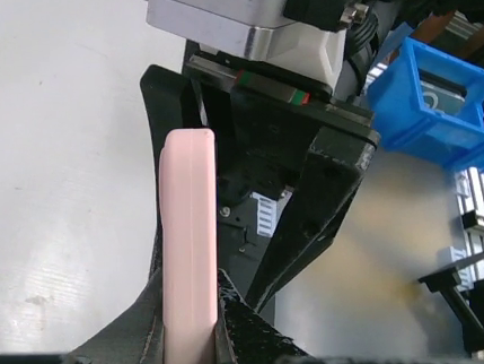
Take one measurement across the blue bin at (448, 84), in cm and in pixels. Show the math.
True size ≈ 18.0 cm
Edges: (423, 158), (464, 62)
Size in the image = √((464 − 423)² + (158 − 62)²) = 104 px
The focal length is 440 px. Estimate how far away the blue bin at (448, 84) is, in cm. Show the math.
Distance = focal length × true size / size in the image = 440 × 18.0 / 104 = 76.2 cm
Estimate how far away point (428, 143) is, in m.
0.763
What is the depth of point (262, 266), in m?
0.218
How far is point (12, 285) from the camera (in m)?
0.462
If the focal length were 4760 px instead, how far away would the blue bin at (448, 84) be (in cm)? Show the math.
Distance = focal length × true size / size in the image = 4760 × 18.0 / 104 = 823.8 cm
